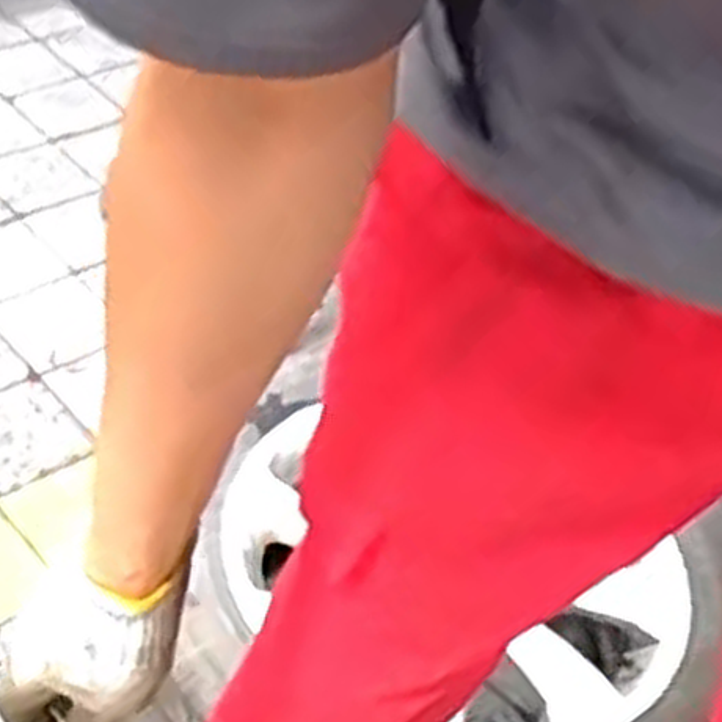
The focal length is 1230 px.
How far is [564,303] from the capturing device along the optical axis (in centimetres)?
57.5

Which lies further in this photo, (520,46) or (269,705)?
(269,705)

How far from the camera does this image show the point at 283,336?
50.4 cm

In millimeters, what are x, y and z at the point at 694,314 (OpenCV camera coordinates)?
(151, -21, 580)

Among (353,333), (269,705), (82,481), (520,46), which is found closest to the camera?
(520,46)

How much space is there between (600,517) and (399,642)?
127 mm

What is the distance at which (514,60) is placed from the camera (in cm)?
54.7

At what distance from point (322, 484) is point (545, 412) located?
132 millimetres

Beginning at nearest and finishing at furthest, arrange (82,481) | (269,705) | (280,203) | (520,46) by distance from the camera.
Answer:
(280,203), (520,46), (269,705), (82,481)

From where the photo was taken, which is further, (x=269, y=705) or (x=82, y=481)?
(x=82, y=481)

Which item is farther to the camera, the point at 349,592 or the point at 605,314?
the point at 349,592

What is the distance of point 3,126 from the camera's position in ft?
6.37

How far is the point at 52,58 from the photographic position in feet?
6.93

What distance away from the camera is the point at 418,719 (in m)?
0.69

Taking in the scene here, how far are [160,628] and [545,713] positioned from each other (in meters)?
0.59

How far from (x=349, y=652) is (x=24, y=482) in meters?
0.83

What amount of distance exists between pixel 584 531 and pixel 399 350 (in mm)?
128

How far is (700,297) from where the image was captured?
577 mm

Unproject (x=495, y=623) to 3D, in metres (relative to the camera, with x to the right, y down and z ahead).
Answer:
(0.069, 0.136, 0.644)

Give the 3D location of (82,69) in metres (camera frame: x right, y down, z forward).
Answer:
(-0.481, -0.503, 2.092)

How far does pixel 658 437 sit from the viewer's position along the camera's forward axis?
1.939 feet

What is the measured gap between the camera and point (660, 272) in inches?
22.50

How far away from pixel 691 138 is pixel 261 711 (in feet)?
1.34
